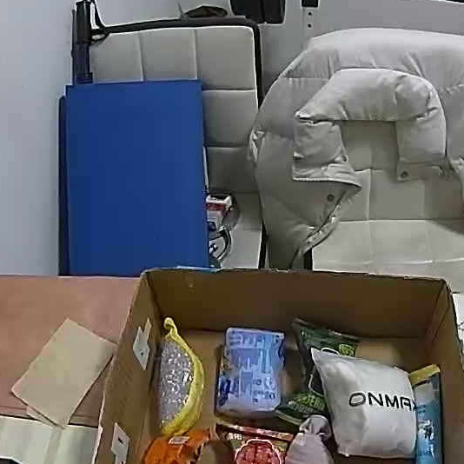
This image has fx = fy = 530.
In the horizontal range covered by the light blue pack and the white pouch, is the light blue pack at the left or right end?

left

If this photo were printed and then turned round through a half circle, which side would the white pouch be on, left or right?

left

